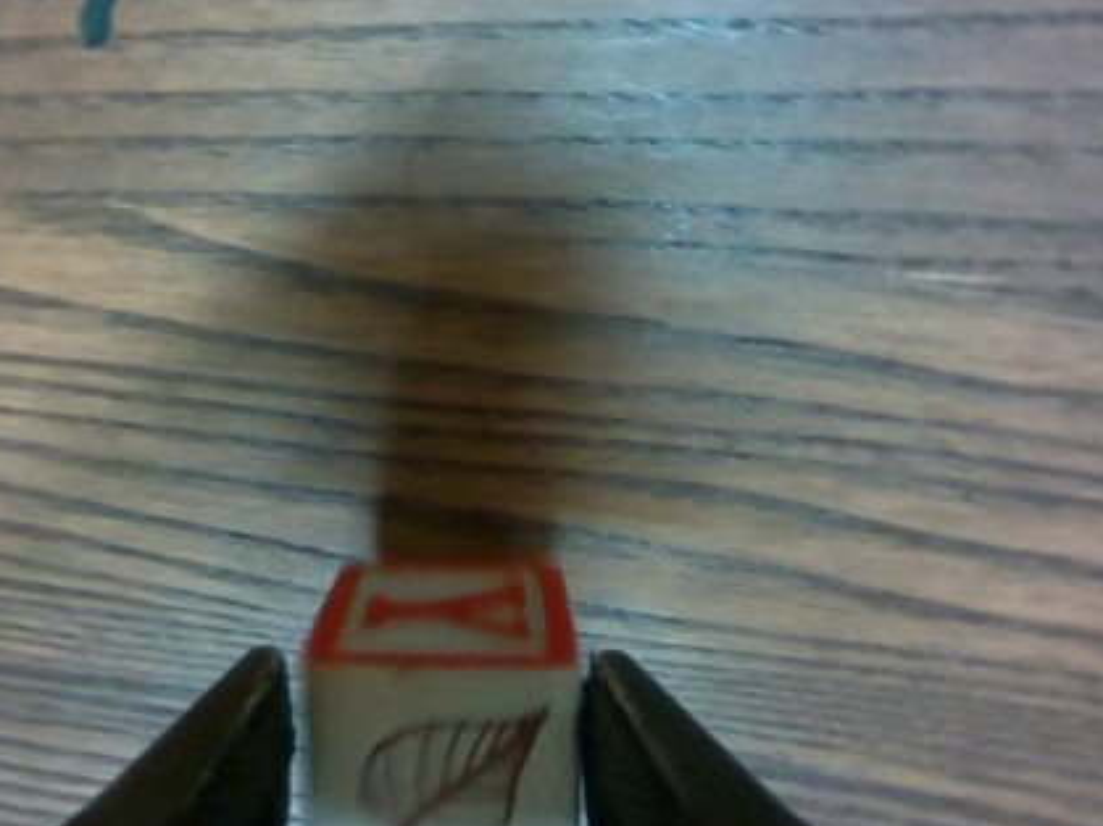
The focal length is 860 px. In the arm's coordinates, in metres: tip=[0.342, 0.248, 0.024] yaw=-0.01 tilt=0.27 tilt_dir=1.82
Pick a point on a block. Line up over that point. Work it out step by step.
Block: at (443, 653)
Spot straight below the gripper: (430, 696)
Offset right in the picture ≈ 0.001 m
Offset up in the picture ≈ 0.007 m
Picture right, in the arm's axes = (cos(yaw), sin(yaw)) = (cos(-0.01), sin(-0.01)) = (1.000, -0.010)
Picture up, in the arm's axes = (-sin(yaw), cos(yaw)) = (0.010, 1.000)
Move = offset right · picture right + offset up · picture up = 0.001 · (1.000, -0.010) + 0.007 · (0.010, 1.000) = (0.001, 0.007) m
Goal = tip + move = (0.342, 0.248) + (0.001, 0.007) = (0.343, 0.255) m
Distance to move = √(0.001² + 0.007²) = 0.007 m
Lined up before the move (within 0.02 m)? 0.007 < 0.02, so yes
